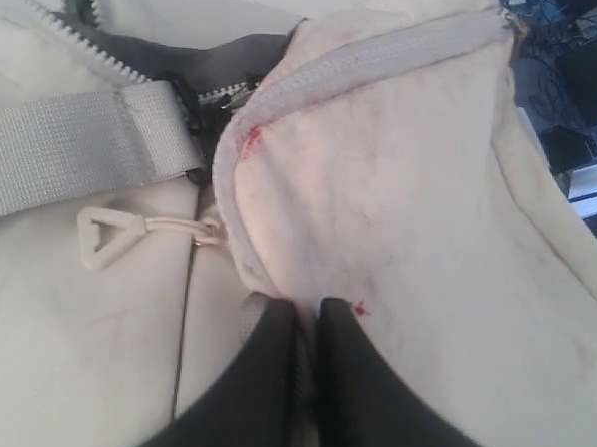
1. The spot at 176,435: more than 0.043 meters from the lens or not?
yes
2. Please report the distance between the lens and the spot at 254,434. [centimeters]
About 6.7 centimeters.
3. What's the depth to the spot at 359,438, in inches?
Looks like 2.6 inches.
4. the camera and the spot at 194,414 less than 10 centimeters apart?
yes
